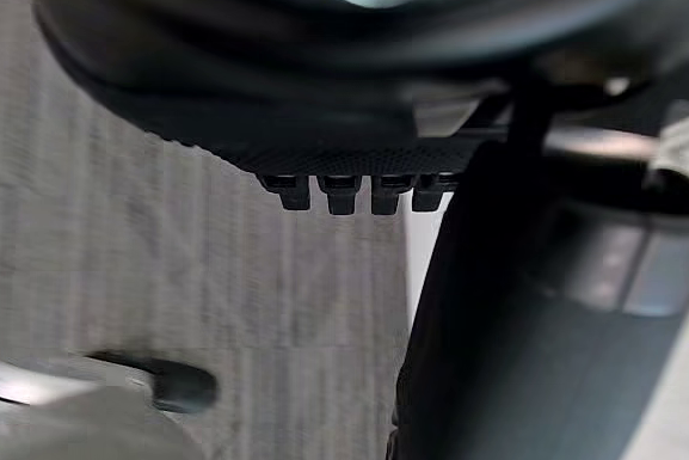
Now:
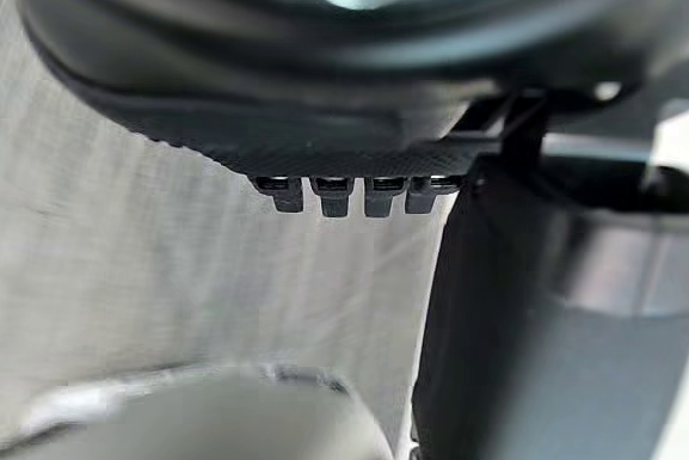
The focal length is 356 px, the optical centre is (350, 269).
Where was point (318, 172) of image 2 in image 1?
on the gripper
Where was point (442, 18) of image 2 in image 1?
on the gripper
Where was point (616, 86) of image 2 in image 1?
moved
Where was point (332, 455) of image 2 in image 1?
hidden
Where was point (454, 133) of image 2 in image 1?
on the gripper
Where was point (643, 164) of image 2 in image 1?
on the gripper
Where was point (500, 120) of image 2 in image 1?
on the gripper
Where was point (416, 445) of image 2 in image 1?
on the gripper
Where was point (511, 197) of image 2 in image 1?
on the gripper
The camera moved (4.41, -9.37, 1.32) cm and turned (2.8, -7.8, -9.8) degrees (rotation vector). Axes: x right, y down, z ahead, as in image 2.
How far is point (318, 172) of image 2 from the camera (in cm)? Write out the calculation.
Same point in image 1: it moves with the camera, so can't triangulate
Depth ≈ 8.1 cm
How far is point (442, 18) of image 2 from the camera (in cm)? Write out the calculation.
Same point in image 1: it moves with the camera, so can't triangulate
Depth ≈ 4.0 cm
